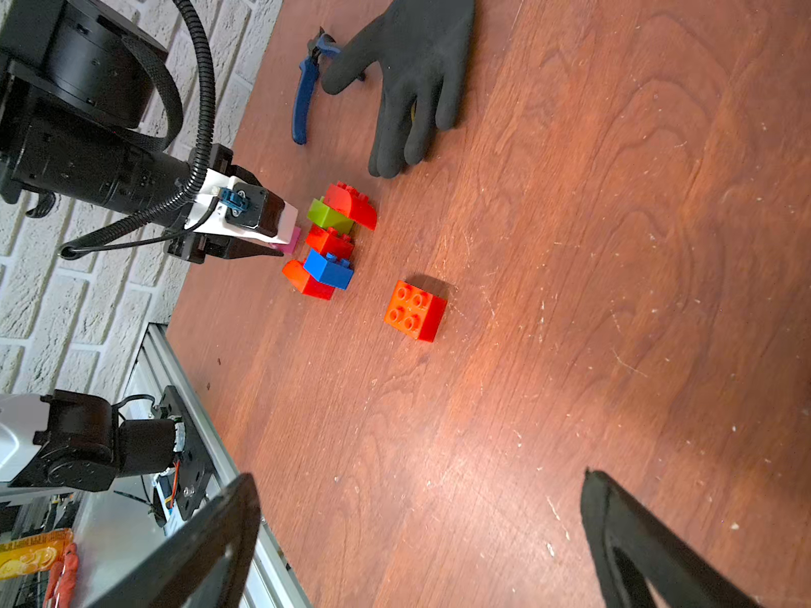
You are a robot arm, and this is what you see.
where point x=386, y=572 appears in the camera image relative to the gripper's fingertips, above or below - Below
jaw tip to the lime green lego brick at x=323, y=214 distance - 0.27 m
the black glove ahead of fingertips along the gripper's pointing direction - 0.29 m
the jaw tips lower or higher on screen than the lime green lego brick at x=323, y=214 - Lower
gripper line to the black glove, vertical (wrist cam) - Up 0.14 m
